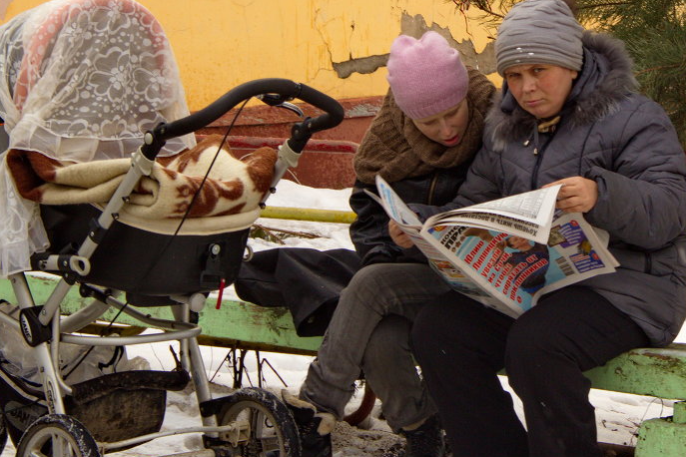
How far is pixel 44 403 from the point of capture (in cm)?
809

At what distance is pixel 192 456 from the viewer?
7882 millimetres

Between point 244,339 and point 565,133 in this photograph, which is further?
point 244,339

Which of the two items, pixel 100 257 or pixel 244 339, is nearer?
pixel 100 257

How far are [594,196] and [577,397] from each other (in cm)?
57

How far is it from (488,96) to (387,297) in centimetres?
67

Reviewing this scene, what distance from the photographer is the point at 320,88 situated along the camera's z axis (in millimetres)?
18247

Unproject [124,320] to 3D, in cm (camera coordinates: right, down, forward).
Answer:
(-80, 34, 1103)

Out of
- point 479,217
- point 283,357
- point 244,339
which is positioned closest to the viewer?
point 479,217

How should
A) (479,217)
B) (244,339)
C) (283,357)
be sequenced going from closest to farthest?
(479,217) → (244,339) → (283,357)

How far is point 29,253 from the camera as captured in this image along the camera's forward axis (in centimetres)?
767

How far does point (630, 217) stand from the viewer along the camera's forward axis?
740 cm

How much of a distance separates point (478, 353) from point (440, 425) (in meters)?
0.92

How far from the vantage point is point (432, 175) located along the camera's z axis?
866 cm

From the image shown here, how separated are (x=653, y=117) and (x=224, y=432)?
1.43 metres

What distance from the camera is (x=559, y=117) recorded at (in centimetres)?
799

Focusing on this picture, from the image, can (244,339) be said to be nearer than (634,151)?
No

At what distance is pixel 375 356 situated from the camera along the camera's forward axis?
8.53m

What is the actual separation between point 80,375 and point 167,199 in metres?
1.73

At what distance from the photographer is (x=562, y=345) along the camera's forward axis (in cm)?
753

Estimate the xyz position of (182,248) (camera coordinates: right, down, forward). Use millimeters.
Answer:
(-406, 52, 7573)

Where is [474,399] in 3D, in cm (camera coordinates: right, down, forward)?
(35, 46, 805)

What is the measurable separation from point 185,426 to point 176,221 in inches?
102
